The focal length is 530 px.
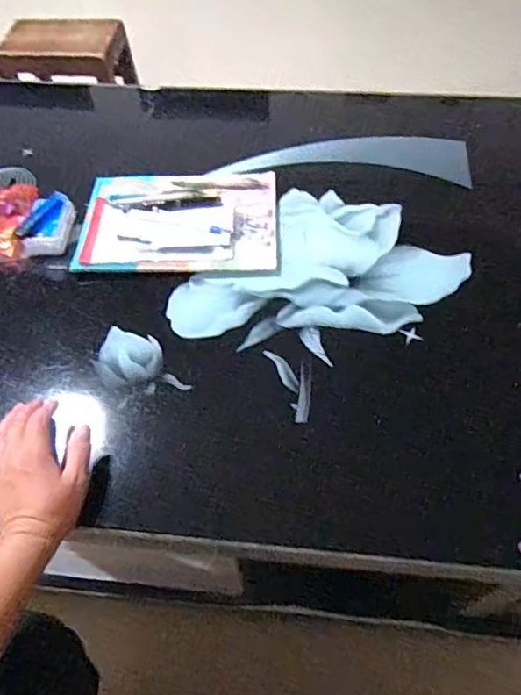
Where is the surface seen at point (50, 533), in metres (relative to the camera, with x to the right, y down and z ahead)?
(-0.183, 0.162, 0.464)

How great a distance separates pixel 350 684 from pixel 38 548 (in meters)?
0.538

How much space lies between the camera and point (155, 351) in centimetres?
61.8

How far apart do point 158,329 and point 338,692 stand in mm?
578

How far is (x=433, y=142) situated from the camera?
83.1 cm

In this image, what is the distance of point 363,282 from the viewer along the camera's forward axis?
668 millimetres

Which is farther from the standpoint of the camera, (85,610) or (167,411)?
(85,610)

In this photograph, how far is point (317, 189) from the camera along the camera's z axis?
781 millimetres

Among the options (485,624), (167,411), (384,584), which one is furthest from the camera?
(384,584)

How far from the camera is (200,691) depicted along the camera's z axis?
771 mm

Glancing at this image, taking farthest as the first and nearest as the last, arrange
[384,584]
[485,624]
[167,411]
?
[384,584] > [485,624] > [167,411]

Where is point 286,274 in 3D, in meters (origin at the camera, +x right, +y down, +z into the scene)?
(0.033, -0.093, 0.675)

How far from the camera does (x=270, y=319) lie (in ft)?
2.099

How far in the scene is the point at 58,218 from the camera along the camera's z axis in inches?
27.98

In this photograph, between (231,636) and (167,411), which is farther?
(231,636)

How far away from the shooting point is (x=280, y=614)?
0.802 m

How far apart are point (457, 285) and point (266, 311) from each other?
0.785 ft

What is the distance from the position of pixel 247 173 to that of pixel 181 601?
63.9cm

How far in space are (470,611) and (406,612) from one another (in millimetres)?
88

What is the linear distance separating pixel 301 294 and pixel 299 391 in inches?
5.27

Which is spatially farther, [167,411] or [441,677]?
[441,677]

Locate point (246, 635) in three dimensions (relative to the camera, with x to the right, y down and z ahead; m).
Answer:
(-0.022, 0.432, 0.800)

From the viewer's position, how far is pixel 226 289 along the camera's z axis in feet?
2.189
